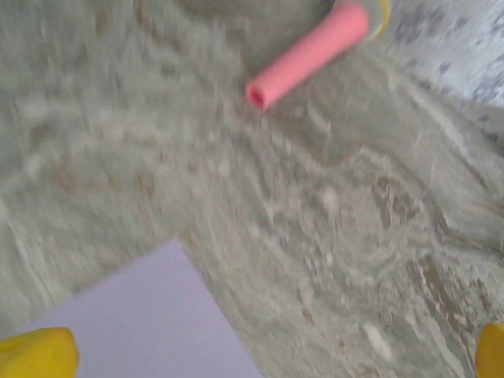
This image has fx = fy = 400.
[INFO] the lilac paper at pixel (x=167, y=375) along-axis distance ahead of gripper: 8.7 cm
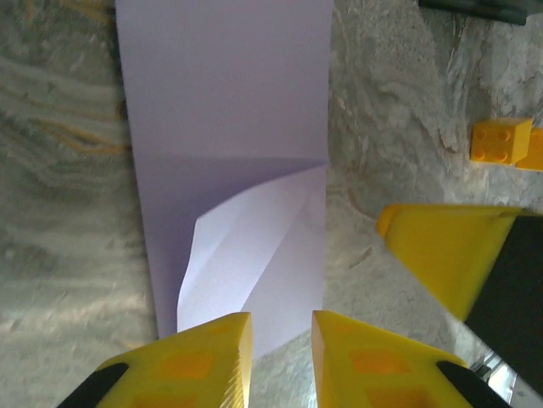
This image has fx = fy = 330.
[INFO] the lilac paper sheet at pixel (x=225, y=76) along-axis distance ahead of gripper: 6.8 cm
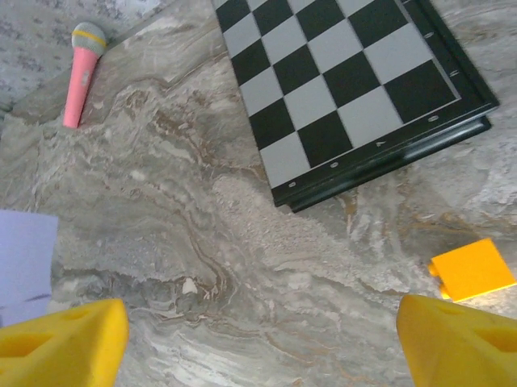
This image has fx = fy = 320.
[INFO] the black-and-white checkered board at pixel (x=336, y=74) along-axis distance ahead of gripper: 22.4 cm
